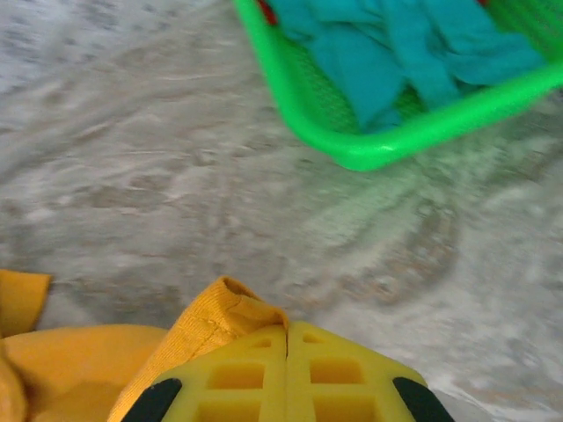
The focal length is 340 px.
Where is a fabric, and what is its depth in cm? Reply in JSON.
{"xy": [376, 47], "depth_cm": 33.1}
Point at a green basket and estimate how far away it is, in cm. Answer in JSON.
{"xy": [305, 112], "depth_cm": 24.4}
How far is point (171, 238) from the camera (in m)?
0.33
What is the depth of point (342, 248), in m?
0.30
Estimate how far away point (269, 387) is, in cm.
6.2
